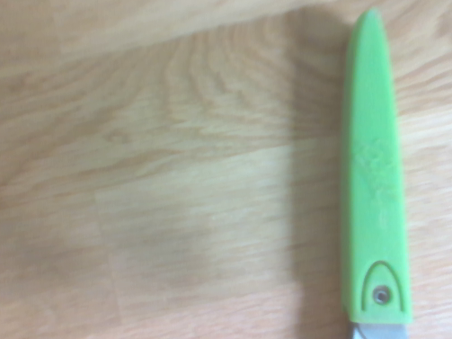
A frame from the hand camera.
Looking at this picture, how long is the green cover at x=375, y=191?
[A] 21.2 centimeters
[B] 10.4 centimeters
B
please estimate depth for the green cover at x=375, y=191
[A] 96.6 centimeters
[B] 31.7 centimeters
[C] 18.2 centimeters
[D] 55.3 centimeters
C
